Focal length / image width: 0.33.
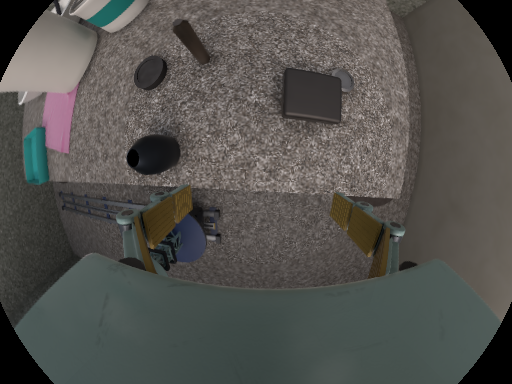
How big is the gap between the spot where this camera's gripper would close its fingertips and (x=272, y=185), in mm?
251

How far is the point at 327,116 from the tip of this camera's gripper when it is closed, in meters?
0.262

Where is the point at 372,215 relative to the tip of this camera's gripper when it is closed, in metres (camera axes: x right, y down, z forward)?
(0.100, 0.011, -0.070)

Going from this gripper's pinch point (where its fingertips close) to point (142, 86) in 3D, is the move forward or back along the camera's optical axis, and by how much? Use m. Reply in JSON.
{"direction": "forward", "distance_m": 0.138}

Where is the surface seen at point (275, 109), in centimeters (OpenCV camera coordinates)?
(5.0, -21.0, 38.9)

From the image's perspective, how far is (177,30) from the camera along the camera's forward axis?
0.184 metres

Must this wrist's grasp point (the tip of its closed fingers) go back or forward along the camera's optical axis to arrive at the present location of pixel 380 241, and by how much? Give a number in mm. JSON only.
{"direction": "back", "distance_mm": 94}

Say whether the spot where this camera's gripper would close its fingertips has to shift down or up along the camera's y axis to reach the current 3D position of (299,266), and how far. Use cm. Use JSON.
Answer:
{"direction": "down", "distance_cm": 72.0}

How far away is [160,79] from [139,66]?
10.2 cm

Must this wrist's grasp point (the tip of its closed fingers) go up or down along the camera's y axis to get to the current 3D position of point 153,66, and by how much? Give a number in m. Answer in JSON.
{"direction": "up", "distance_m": 0.372}

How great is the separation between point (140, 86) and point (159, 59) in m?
0.096

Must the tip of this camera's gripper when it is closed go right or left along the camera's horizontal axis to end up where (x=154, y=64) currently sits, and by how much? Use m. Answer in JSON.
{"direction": "left", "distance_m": 0.300}

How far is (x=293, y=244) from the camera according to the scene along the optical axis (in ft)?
4.662

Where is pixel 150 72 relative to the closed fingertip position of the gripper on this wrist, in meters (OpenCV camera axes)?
(-0.312, -0.354, 0.128)

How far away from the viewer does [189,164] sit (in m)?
0.433

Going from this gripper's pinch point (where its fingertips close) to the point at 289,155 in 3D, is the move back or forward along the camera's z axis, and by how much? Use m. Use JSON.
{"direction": "forward", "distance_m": 0.223}

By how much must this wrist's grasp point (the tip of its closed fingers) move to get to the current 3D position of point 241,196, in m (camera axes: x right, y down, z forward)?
(-0.121, 0.024, 1.100)

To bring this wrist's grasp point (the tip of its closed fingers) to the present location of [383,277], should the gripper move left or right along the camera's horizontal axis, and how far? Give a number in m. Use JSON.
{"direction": "right", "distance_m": 0.024}

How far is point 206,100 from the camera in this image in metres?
0.383

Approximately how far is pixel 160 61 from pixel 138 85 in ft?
0.312
